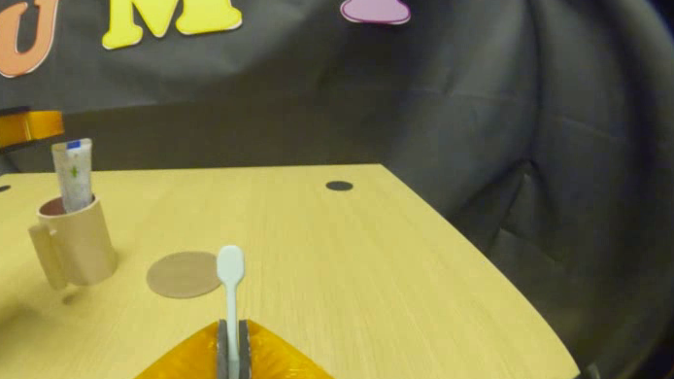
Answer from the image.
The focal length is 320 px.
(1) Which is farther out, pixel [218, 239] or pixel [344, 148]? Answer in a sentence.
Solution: Ranking pixel [218, 239] and pixel [344, 148] by depth, the farther comes out as pixel [344, 148].
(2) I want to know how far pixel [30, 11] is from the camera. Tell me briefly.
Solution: The camera depth at pixel [30, 11] is 43.4 cm.
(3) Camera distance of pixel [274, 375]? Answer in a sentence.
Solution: The distance between the camera and pixel [274, 375] comes out to 9.2 cm.
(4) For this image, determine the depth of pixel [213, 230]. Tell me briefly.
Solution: The camera depth at pixel [213, 230] is 42.9 cm.
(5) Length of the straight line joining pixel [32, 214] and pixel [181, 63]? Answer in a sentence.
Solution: Measured in 3D, the distance from pixel [32, 214] to pixel [181, 63] is 50.8 cm.
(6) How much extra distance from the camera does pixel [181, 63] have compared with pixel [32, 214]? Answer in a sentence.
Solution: Along the optical axis, pixel [181, 63] is offset behind pixel [32, 214] by 21.0 cm.
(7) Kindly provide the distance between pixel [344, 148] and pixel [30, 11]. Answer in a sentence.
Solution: A straight line from pixel [344, 148] to pixel [30, 11] would be 108.2 cm long.
